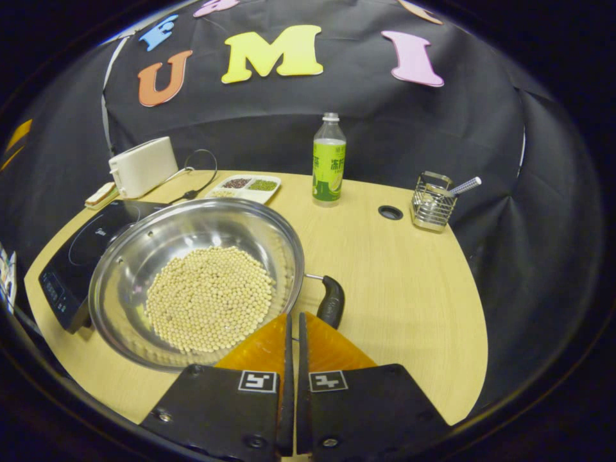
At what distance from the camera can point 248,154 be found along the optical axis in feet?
2.199

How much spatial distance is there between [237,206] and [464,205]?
30.08 inches

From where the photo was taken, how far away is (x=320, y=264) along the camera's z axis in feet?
0.980

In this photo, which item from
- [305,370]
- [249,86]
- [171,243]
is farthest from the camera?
[249,86]

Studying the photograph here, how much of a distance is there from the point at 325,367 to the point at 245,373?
37mm

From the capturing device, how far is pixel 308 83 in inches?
19.32

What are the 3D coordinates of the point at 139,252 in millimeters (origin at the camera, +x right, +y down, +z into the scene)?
(-254, 35, 234)

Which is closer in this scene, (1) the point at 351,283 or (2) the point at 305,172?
(1) the point at 351,283

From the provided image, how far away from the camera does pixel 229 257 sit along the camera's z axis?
279 millimetres

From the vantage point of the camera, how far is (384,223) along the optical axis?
1.275 feet

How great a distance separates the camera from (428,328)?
0.199 meters

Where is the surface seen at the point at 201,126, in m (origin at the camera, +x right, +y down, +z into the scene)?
(-0.391, -0.456, 0.610)

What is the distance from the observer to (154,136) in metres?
0.618

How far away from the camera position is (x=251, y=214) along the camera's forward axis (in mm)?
284

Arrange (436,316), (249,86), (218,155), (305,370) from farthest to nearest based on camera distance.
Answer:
(218,155) → (249,86) → (436,316) → (305,370)

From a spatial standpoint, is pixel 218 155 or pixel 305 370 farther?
pixel 218 155

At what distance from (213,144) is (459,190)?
0.780 meters

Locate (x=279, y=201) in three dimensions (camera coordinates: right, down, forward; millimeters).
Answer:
(-62, -73, 448)

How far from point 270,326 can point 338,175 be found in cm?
34.8

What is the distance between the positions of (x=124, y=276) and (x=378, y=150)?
725mm

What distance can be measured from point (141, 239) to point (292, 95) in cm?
61.7

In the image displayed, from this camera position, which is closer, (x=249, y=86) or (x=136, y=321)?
(x=136, y=321)

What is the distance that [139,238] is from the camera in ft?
0.784
